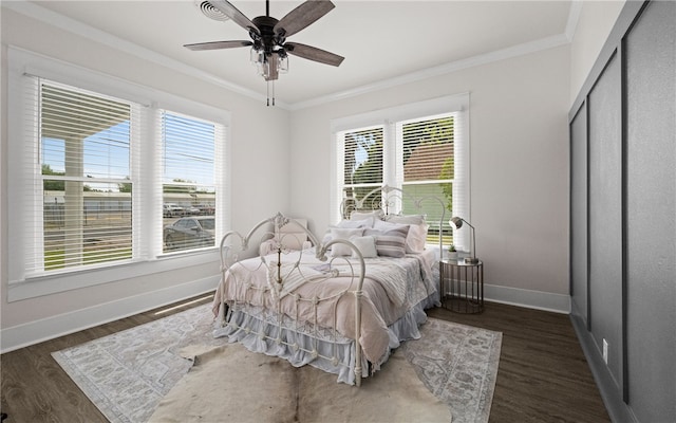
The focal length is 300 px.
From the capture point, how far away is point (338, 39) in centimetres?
335

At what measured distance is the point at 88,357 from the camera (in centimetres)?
246

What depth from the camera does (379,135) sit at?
4684mm

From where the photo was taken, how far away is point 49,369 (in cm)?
230

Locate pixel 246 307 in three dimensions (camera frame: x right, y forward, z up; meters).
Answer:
(-0.85, 2.79, -0.89)

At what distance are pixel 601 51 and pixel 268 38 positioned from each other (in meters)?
2.31

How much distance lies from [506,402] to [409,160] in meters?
3.20

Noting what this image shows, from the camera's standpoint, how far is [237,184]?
469cm

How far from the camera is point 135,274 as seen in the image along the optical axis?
11.6 feet

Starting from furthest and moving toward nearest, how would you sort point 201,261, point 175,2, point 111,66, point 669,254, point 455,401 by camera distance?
point 201,261, point 111,66, point 175,2, point 455,401, point 669,254

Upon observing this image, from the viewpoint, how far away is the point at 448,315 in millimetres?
3330

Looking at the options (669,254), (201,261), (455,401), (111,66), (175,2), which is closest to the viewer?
(669,254)

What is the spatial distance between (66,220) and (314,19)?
10.1ft

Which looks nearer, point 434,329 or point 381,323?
point 381,323

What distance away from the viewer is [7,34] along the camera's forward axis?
2.64m

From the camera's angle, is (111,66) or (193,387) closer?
(193,387)

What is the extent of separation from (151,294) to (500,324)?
399cm

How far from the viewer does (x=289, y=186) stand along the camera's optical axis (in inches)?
223

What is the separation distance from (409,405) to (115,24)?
169 inches

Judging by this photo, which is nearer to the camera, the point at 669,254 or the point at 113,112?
the point at 669,254

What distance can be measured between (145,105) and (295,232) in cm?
274

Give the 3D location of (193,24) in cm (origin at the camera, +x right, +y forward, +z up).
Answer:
(-148, 306, 191)

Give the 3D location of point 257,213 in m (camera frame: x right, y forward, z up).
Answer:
(-1.36, 5.03, -0.03)
